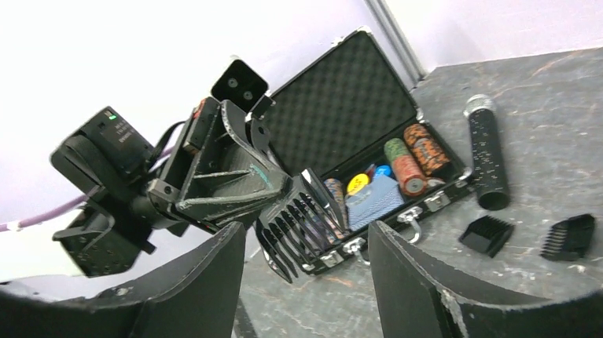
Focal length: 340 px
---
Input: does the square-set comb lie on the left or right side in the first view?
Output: Right.
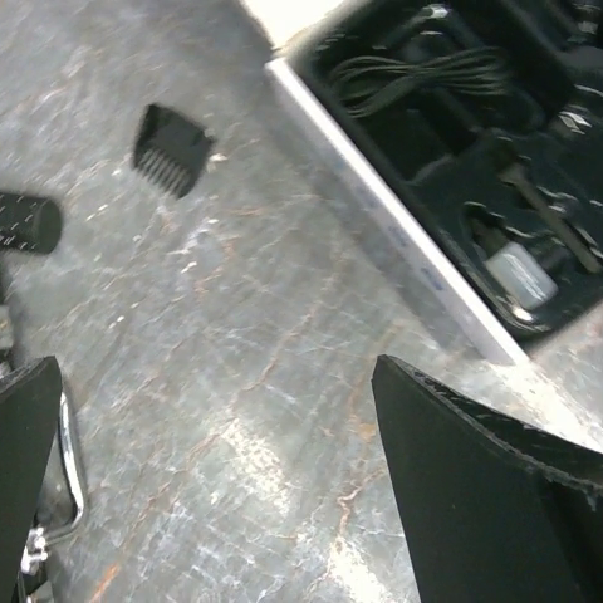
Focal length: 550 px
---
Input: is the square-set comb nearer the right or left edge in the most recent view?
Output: Left.
